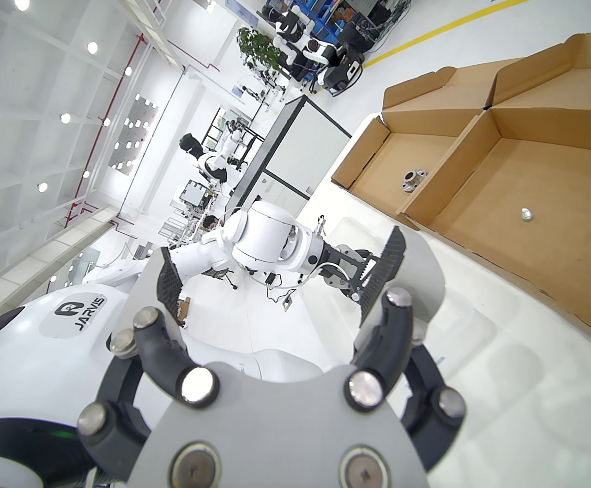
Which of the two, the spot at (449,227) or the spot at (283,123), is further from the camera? The spot at (283,123)
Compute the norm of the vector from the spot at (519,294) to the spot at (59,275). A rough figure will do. 643 cm
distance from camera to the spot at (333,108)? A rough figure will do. 318 cm
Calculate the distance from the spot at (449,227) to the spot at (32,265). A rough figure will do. 588 cm
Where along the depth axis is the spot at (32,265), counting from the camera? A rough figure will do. 377 cm
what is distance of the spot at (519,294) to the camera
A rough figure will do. 25 cm
